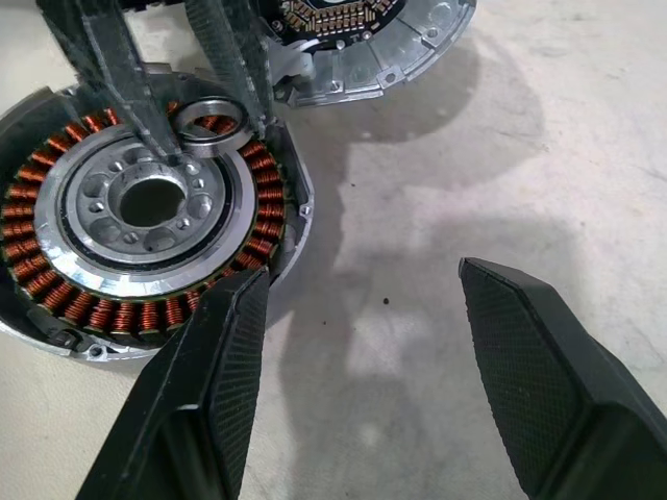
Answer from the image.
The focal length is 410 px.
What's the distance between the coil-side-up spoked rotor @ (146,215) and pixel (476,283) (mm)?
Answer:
Best guess: 98 mm.
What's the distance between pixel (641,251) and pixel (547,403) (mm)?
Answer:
Best guess: 125 mm.
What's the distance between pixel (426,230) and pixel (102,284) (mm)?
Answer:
Best guess: 109 mm.
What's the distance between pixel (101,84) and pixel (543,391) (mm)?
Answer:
Best guess: 117 mm.
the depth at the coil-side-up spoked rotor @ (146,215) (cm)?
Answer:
12.7 cm or so.
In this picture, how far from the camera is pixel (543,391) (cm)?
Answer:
Roughly 6.7 cm from the viewpoint.
